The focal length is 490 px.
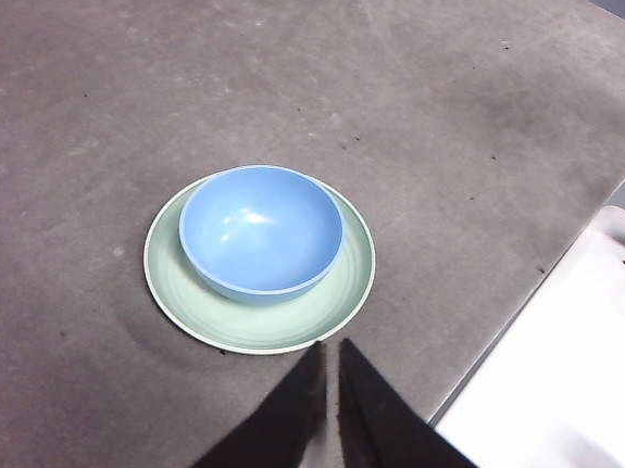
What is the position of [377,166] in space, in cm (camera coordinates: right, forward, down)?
(7.3, 55.2, -7.6)

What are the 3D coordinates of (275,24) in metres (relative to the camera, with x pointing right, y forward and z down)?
(-0.052, 0.705, -0.297)

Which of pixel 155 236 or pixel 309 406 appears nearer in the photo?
pixel 309 406

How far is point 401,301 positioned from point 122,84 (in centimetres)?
40.7

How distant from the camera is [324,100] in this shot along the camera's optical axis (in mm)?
613

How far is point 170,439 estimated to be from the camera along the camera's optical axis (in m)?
0.357

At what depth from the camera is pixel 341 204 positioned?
19.52 inches

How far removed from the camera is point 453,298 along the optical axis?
45.8cm

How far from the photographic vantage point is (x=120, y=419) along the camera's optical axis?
0.362m

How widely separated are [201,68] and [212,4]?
152 mm

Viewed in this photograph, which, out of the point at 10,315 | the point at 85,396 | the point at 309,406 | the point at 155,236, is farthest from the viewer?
the point at 155,236

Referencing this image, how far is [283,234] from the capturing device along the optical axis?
47.1 cm

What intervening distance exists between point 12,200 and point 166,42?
0.292 meters

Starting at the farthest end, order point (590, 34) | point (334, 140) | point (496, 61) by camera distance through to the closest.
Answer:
point (590, 34) → point (496, 61) → point (334, 140)

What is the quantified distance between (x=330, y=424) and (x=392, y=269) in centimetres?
15.8

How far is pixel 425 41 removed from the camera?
2.383 ft

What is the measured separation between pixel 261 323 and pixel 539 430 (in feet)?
0.794

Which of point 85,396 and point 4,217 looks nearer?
point 85,396

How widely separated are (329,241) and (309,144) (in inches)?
6.20

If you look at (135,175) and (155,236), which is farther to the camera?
(135,175)

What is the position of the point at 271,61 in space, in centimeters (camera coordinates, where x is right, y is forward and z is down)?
(-5.4, 65.0, -22.6)

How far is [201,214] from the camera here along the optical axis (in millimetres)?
448

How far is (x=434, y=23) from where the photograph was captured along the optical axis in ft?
2.496
